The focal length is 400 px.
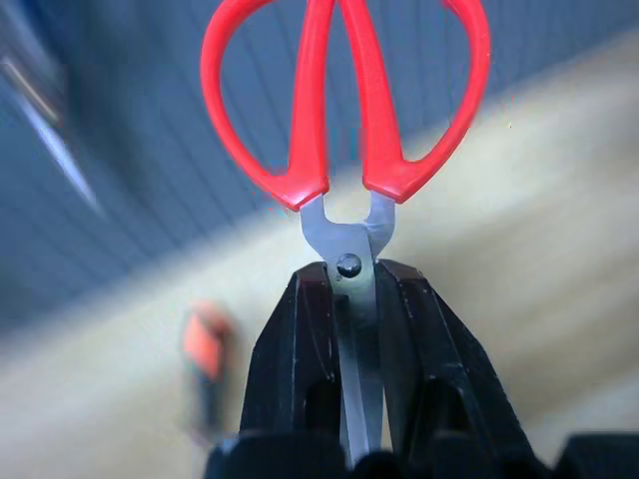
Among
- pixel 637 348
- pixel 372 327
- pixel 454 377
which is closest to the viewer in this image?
pixel 454 377

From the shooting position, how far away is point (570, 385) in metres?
0.211

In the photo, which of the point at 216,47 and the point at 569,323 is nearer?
the point at 216,47

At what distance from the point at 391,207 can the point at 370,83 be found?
33 millimetres

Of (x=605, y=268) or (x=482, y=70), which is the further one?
(x=605, y=268)

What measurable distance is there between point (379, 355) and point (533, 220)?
0.761 feet

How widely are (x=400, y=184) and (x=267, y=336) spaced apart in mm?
51

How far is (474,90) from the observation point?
0.350 feet

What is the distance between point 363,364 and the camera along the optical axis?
0.095 meters

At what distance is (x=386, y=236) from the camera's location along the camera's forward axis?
0.329ft

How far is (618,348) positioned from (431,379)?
21.4cm

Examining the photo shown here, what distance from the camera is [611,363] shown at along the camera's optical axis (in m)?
0.212

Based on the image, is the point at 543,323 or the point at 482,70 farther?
the point at 543,323

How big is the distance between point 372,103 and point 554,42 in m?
0.390

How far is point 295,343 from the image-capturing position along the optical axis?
0.069 meters

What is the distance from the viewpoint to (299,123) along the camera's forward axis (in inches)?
3.96

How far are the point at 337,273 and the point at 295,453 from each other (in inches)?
2.07

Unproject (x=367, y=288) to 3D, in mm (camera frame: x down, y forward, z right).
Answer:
(12, 96, 12)

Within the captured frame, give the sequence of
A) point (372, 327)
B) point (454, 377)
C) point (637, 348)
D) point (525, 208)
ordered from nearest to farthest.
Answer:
point (454, 377), point (372, 327), point (637, 348), point (525, 208)

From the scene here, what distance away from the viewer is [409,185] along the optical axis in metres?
0.100

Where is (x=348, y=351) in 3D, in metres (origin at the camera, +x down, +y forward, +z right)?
(0.027, 0.095, 0.007)

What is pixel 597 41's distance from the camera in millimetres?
387

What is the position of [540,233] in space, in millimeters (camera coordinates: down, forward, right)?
(-5, 269, 152)
